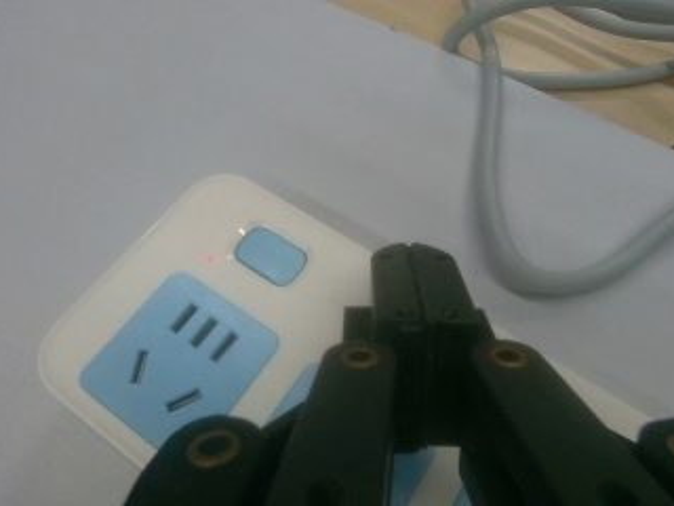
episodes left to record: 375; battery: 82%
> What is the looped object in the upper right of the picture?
It is a grey cable.
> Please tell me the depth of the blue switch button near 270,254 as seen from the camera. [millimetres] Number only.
120
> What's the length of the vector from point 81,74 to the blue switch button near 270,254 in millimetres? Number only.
134
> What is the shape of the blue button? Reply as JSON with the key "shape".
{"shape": "rounded rectangle"}
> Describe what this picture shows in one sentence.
A black gripper is held over a white power strip with blue sockets and a blue button, lying on a pale surface near a looped grey cable.
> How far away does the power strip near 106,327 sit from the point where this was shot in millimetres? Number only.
113
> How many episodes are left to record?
There are 375 episodes left to record.
